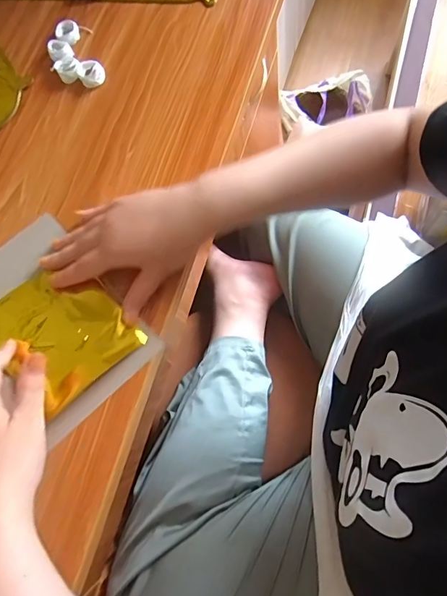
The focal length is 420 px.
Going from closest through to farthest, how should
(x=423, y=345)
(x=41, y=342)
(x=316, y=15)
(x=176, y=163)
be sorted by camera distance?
(x=423, y=345) → (x=41, y=342) → (x=176, y=163) → (x=316, y=15)

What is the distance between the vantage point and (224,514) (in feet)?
1.80

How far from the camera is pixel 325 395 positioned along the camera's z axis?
0.56 metres

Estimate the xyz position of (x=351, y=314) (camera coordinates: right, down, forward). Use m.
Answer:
(0.182, 0.021, 0.577)

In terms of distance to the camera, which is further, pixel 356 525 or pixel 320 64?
pixel 320 64

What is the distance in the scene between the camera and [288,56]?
3.905ft

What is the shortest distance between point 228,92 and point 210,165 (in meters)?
0.09

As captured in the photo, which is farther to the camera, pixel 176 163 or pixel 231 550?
pixel 231 550

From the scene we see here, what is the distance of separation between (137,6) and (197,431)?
1.781 feet

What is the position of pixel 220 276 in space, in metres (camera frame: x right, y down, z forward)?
(-0.001, -0.038, 0.696)

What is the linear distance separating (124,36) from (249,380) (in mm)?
480

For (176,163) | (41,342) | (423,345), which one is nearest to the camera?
(423,345)

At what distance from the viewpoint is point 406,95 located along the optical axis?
91.3cm

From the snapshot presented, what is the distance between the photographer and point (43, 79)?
1.621 ft

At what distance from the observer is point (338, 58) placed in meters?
1.34

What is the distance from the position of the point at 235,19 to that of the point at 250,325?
424mm

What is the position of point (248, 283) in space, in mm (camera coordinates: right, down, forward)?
(44, -26, 684)

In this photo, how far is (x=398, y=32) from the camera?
1.24 m

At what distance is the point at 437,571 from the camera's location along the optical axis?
225 mm

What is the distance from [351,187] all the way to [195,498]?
40.2cm

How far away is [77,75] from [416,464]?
514mm

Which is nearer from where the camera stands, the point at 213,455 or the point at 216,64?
the point at 216,64

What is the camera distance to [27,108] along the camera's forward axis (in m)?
0.49
